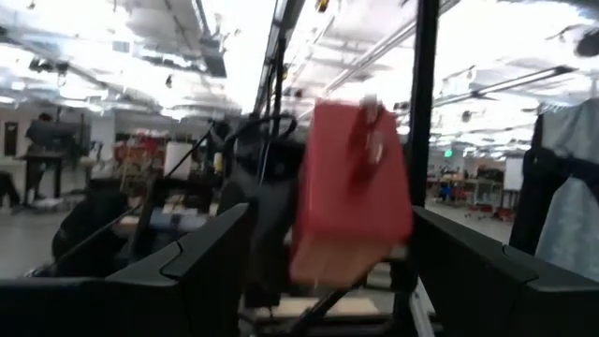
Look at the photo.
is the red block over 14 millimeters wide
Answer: yes
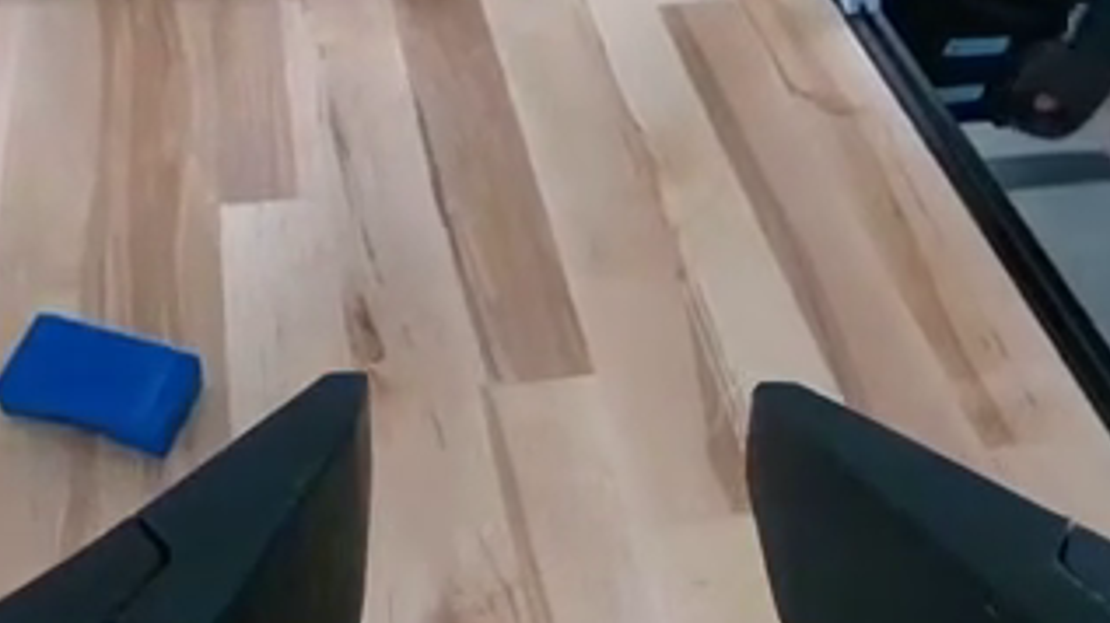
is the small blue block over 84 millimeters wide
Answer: no
